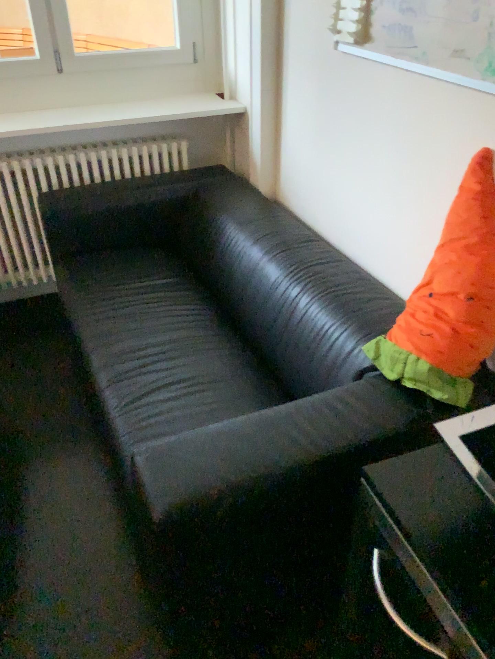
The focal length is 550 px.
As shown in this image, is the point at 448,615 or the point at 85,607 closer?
the point at 448,615

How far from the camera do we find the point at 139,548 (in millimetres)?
1429

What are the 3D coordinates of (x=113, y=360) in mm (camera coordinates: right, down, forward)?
(-415, 119, 1705)

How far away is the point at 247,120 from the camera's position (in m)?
2.35

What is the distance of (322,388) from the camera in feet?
4.91

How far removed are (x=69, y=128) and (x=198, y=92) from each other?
70 cm

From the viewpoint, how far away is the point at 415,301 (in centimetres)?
129

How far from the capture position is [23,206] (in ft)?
8.26

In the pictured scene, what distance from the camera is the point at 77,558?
1601 millimetres

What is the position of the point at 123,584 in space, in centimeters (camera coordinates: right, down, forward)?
(-34, 74, 153)

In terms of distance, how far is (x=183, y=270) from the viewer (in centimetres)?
226

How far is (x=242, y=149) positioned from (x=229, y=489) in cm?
202

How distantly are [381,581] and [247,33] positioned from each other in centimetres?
203

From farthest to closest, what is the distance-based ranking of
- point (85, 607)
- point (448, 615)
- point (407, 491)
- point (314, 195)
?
point (314, 195) → point (85, 607) → point (407, 491) → point (448, 615)

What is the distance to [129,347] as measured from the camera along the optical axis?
5.76 ft

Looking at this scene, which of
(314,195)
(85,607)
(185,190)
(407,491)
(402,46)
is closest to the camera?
(407,491)

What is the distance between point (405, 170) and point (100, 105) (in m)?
1.59

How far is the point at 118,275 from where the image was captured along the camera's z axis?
2.17 metres

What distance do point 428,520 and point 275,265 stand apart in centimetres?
122

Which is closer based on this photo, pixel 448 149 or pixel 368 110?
pixel 448 149

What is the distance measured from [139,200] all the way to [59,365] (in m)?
0.79

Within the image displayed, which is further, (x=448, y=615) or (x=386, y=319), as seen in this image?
(x=386, y=319)

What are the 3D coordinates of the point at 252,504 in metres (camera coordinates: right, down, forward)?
(0.01, 0.35, 1.05)
